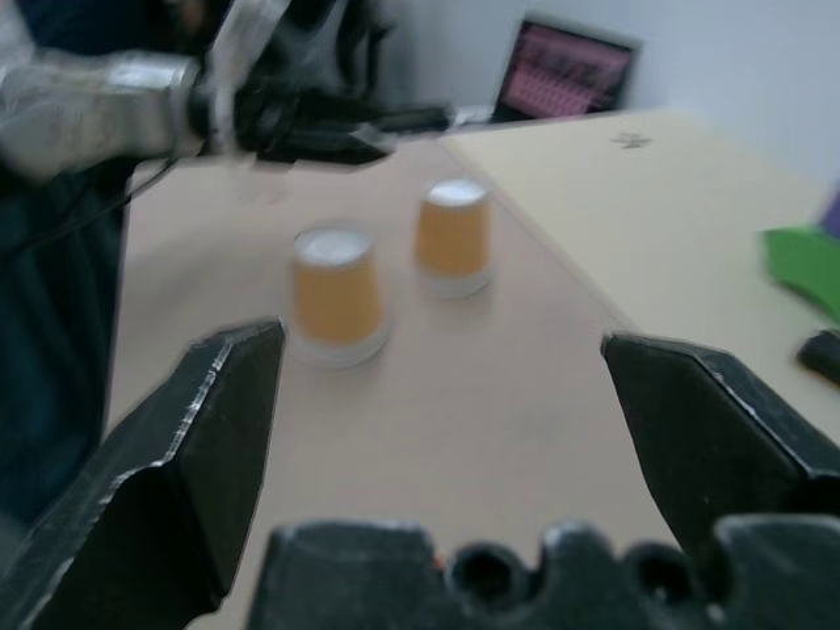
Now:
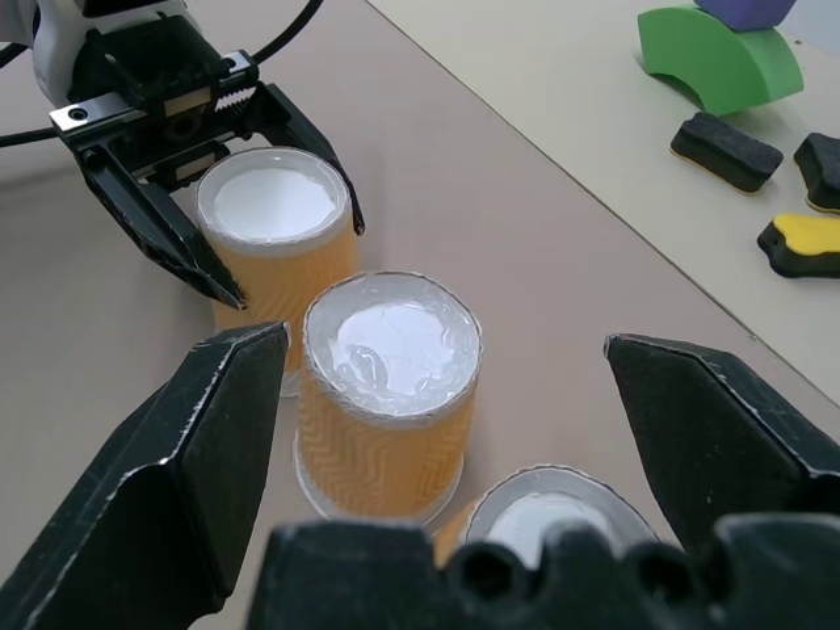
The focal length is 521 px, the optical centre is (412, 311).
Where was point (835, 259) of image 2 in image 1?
out of view
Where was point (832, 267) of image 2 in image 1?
out of view
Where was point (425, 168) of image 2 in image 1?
[549, 357]
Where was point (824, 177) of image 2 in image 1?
out of view
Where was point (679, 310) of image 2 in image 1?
hidden
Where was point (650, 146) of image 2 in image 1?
[772, 355]
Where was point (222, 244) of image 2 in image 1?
moved
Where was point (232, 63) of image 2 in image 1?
moved
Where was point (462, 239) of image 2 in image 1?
[575, 428]
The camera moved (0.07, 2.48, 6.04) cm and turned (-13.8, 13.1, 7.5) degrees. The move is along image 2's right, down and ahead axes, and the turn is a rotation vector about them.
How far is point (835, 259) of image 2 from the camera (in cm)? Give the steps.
In image 1: out of view, so can't triangulate
Estimated depth ≈ 31.6 cm
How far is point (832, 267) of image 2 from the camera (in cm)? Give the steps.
In image 1: out of view, so can't triangulate
Estimated depth ≈ 31.8 cm
